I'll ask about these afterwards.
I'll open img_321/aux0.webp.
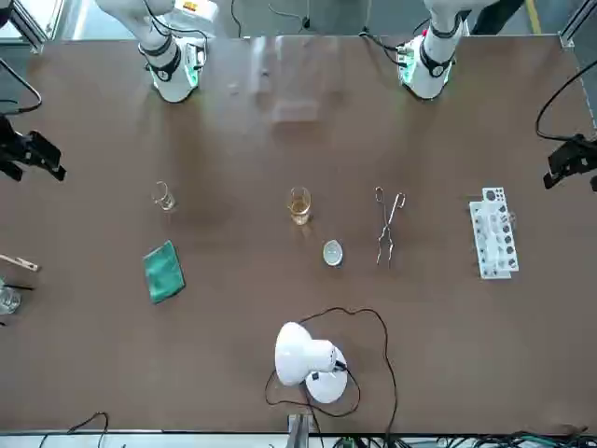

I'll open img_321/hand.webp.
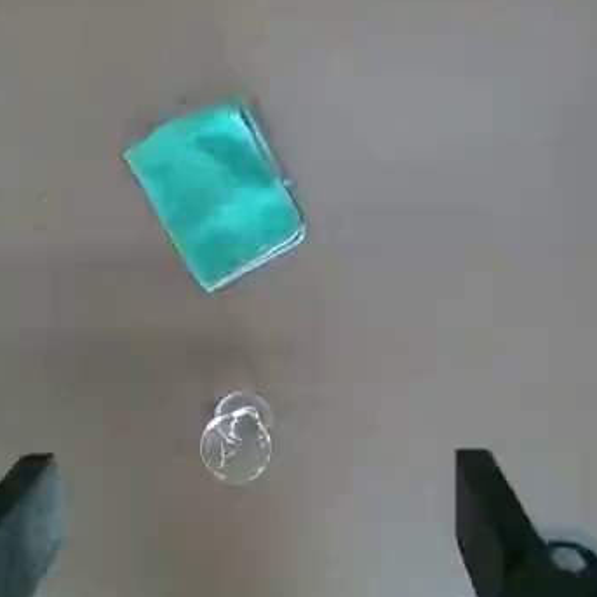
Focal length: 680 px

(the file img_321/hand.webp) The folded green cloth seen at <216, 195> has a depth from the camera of 0.599m.
